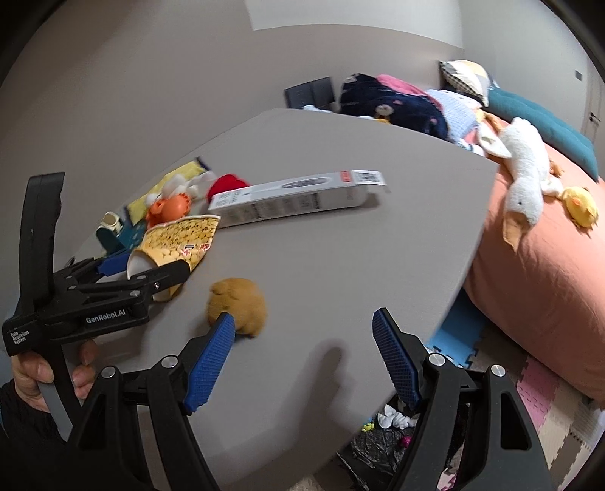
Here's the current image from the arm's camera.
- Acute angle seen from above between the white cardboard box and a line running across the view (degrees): 1°
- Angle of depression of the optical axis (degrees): 49°
